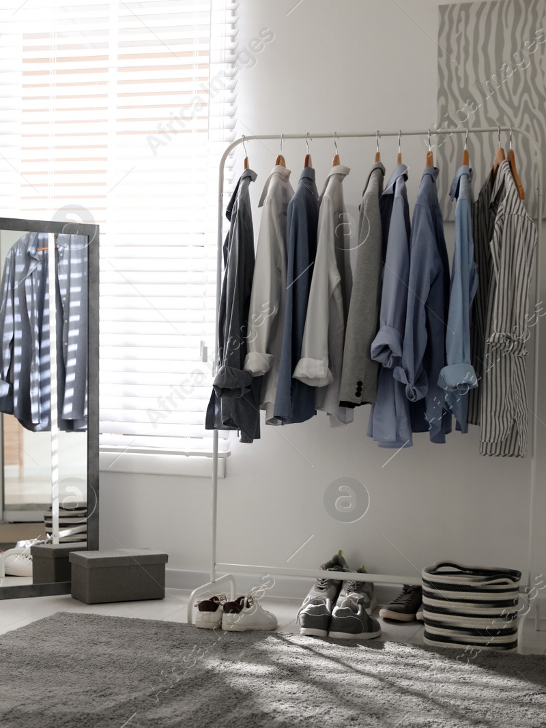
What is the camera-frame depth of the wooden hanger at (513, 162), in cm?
281.4
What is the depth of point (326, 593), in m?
2.928
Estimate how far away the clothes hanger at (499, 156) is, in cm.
284.8
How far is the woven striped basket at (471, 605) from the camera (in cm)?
270.5
